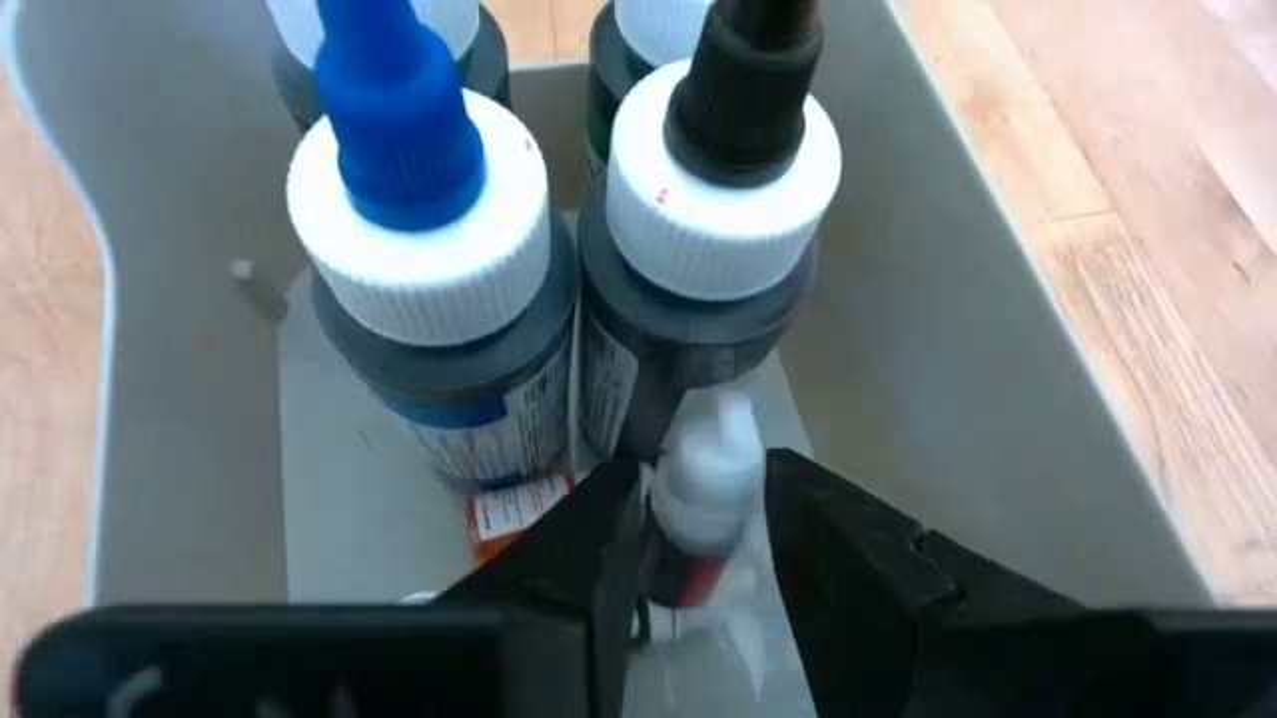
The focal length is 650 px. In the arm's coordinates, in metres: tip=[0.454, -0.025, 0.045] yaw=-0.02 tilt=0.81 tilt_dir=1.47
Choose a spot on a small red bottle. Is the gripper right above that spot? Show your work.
Small red bottle: pixel (703, 495)
Spot straight below the gripper: (705, 471)
Offset right in the image: about 0.000 m
Offset up in the image: about -0.004 m
Image right, in the arm's axes = (cos(yaw), sin(yaw)) = (cos(-0.02), sin(-0.02)) = (1.000, -0.020)
Image up, in the arm's axes = (-sin(yaw), cos(yaw)) = (0.020, 1.000)
Move = offset right * image right + offset up * image up = 0.000 * (1.000, -0.020) + (-0.004) * (0.020, 1.000) = (0.000, -0.004) m
Goal = tip + move = (0.454, -0.025) + (0.000, -0.004) = (0.454, -0.029) m
Length of the move = sqrt(0.000^2 + (-0.004)^2) = 0.004 m
Lined up (within 0.02 m)? 0.004 < 0.02, so yes
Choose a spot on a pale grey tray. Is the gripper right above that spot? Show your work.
Pale grey tray: pixel (958, 300)
Spot straight below the gripper: (705, 471)
Offset right in the image: about 0.044 m
Offset up in the image: about 0.029 m
Image right, in the arm's axes = (cos(yaw), sin(yaw)) = (cos(-0.02), sin(-0.02)) = (1.000, -0.020)
Image up, in the arm's axes = (-sin(yaw), cos(yaw)) = (0.020, 1.000)
Move = offset right * image right + offset up * image up = 0.044 * (1.000, -0.020) + 0.029 * (0.020, 1.000) = (0.045, 0.028) m
Goal = tip + move = (0.454, -0.025) + (0.045, 0.028) = (0.499, 0.003) m
Length of the move = sqrt(0.045^2 + 0.028^2) = 0.053 m
Lined up (within 0.02 m)? 0.053 >= 0.02, so no
